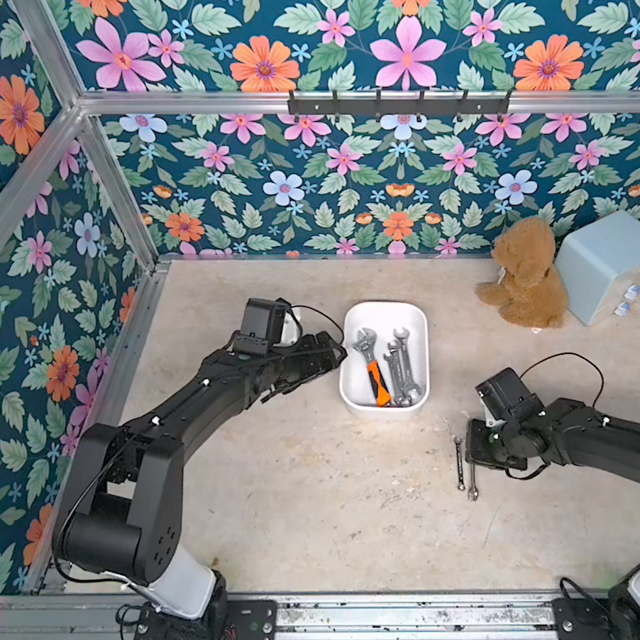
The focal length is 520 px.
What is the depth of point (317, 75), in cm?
92.9
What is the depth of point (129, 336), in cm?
113.5
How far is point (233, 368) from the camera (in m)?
0.653
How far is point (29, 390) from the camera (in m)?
0.871
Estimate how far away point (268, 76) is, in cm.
93.3
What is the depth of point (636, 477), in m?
0.556
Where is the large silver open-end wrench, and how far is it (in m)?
(409, 391), 0.985 m
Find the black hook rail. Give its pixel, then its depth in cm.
(376, 106), 94.0 cm
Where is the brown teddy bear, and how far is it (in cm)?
(528, 291), 104.1 cm
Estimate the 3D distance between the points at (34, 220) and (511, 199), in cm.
92.2
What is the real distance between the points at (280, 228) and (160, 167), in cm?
28.3
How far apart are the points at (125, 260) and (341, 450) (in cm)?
66.8
